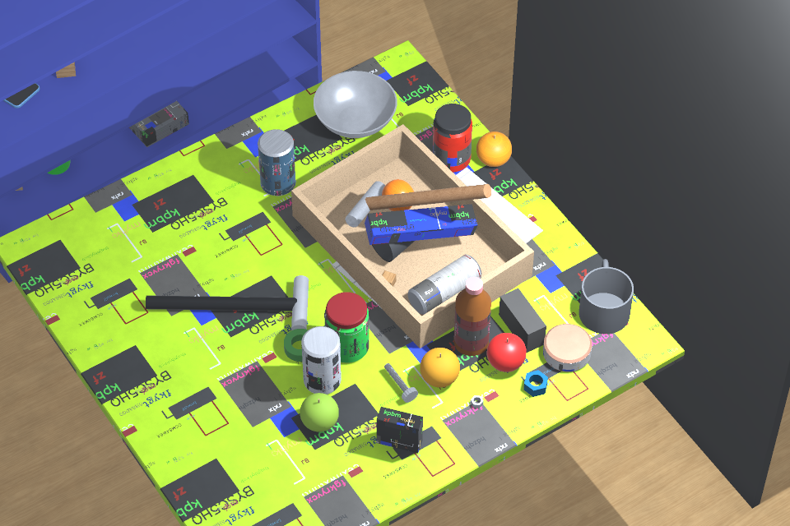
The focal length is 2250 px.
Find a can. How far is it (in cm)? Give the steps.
Position in the image: (567, 348)
Opposite edges: (543, 347), (591, 347)
Span in the image = 591 - 543 = 48 px
Real span ~ 8.4 cm
Distance from the camera = focal length * real span / span in the image = 2250 * 8.4 / 48 = 393.8 cm
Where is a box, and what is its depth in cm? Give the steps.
Position in the image: (399, 430)
Opposite edges: (376, 424), (422, 435)
Span in the image = sqrt((422 - 376)**2 + (435 - 424)**2) = 47 px
Real span ~ 8.0 cm
Distance from the camera = focal length * real span / span in the image = 2250 * 8.0 / 47 = 383.0 cm
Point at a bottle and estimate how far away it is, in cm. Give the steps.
Position in the image: (472, 318)
Opposite edges: (455, 315), (490, 317)
Span in the image = sqrt((490 - 455)**2 + (317 - 315)**2) = 35 px
Real span ~ 6.0 cm
Distance from the camera = focal length * real span / span in the image = 2250 * 6.0 / 35 = 385.7 cm
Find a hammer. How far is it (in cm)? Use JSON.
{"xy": [242, 302], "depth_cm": 401.8}
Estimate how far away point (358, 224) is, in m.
4.052
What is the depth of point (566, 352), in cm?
394.1
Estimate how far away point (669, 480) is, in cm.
474.2
